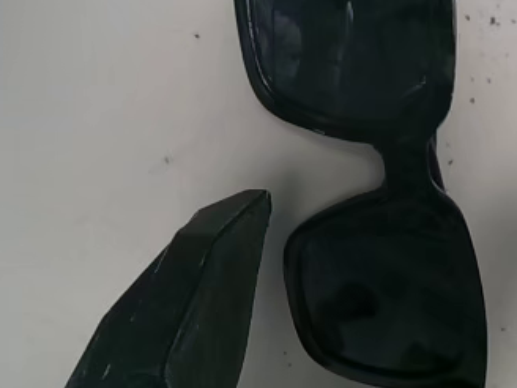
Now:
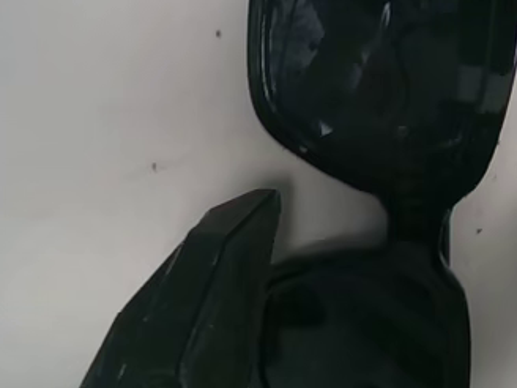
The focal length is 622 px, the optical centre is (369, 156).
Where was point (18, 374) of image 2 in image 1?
hidden
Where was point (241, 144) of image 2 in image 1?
[235, 125]
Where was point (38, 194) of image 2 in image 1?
[77, 200]
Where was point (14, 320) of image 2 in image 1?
[76, 315]
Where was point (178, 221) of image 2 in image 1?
[196, 201]
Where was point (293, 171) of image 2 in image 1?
[283, 139]
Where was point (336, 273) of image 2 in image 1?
[336, 216]
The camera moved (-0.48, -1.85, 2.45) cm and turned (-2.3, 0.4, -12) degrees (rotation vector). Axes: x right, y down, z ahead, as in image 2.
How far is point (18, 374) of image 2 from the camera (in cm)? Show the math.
Same point in image 1: hidden, so can't triangulate
Estimated depth: about 14.1 cm
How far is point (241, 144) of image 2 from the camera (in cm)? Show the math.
Same point in image 1: (235, 125)
Lens distortion: small
Without the rotation = (235, 125) rotated by (2.3, -0.4, 12) degrees = (242, 72)
Shift in y = 72 - 144 = -72 px
Pixels from centre = 72 - 156 = -84 px
Depth = (focal length * move down - pixels from centre * move ahead) / shift = (622 * (-1.85) - (-84) * 2.45) / (-72) = (-1150.7 - (-205.8)) / (-72) = -944.9 / (-72) = 13.1 cm
